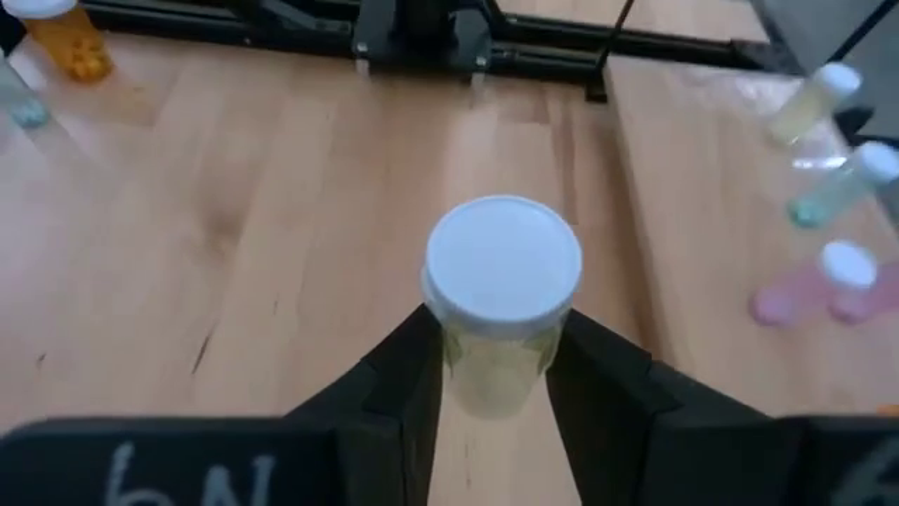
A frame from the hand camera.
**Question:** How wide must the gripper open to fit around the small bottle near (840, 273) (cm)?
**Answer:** Approximately 2.6cm.

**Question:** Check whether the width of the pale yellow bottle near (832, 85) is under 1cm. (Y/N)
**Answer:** N.

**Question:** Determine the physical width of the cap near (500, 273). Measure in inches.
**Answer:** Approximately 1.0in.

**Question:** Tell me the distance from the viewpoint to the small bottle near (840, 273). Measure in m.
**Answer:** Approximately 0.228m.

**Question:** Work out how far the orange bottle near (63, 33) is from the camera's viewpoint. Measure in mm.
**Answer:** Approximately 343mm.

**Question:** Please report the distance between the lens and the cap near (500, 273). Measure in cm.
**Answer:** Approximately 7.4cm.

